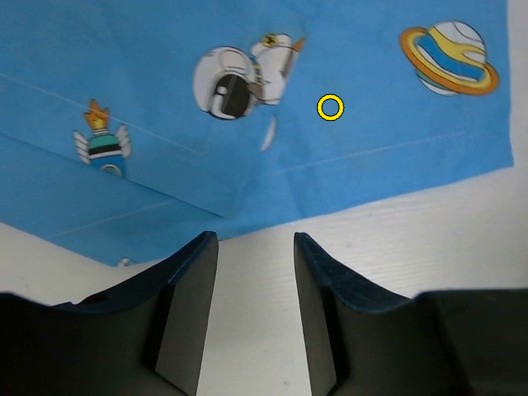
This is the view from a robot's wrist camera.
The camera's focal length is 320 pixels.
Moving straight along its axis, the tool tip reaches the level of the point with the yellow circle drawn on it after 68 millimeters.
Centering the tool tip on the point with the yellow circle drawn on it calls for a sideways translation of 41 millimeters right.
